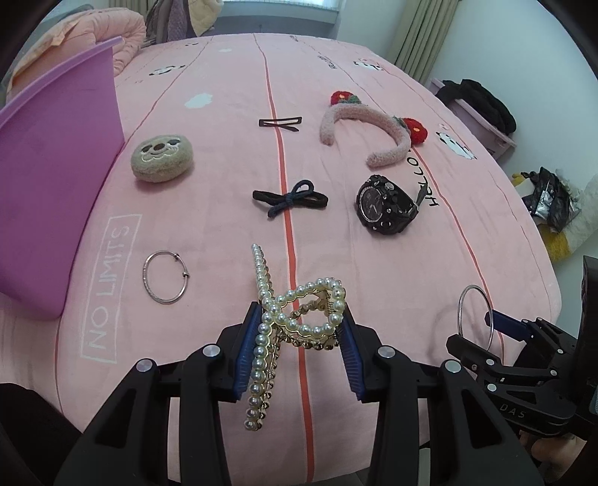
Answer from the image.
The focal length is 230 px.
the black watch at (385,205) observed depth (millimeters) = 214
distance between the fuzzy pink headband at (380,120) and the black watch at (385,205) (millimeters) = 245
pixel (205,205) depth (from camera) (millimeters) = 221
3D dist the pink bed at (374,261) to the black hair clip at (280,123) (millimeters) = 256
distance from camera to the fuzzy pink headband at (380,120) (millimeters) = 352
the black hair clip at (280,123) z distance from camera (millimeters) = 321
